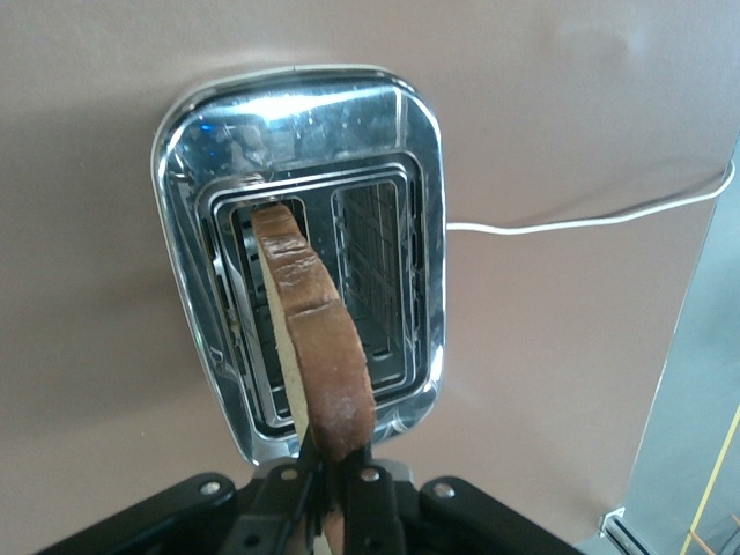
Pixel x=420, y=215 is 18.1 centimetres above the table.
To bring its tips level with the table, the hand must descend 28.8 centimetres.
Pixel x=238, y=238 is 18.1 centimetres above the table.
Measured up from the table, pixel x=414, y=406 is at 18.1 centimetres.
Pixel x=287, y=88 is 18.0 centimetres above the table.
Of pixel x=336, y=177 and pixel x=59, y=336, pixel x=59, y=336 is lower.
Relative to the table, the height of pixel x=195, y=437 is 0.0 centimetres.
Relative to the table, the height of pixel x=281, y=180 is 18.4 centimetres.
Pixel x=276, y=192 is 18.3 centimetres above the table.
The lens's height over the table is 40.9 centimetres.
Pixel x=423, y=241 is 18.1 centimetres above the table.
